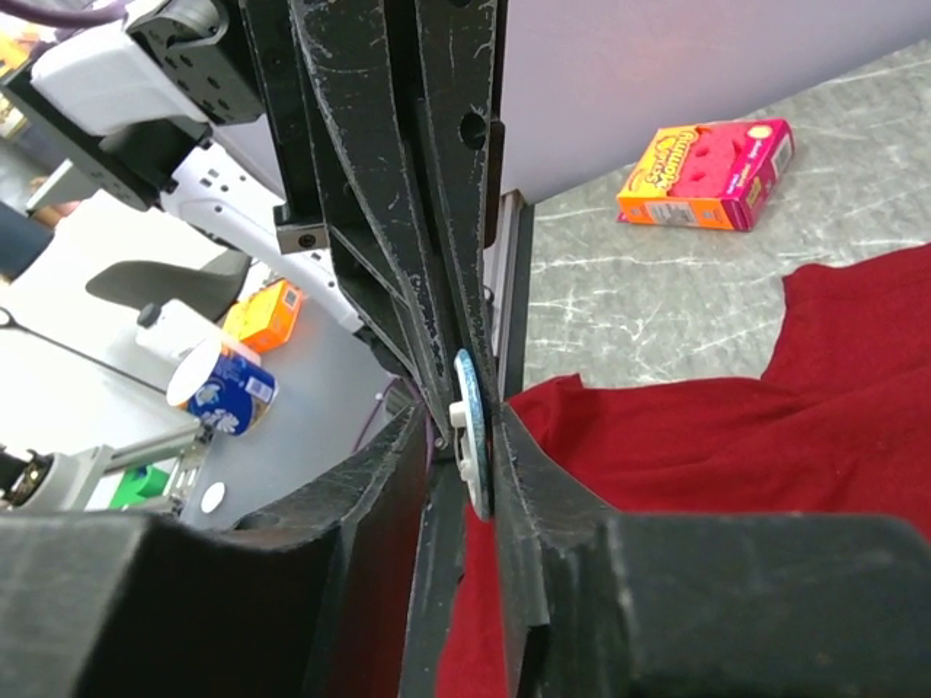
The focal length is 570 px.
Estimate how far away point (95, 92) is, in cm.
35.5
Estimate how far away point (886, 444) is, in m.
0.36
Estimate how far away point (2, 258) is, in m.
2.04
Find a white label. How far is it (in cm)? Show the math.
Position in the image: (664, 211)
Endpoints: (650, 214), (693, 214)
Apparent size = 693 - 650 = 43 px
Physical size ≈ 4.3 cm
Distance = focal length * physical size / apparent size = 570 * 4.3 / 43 = 57.0 cm
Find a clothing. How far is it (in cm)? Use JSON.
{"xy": [825, 432], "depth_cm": 37.7}
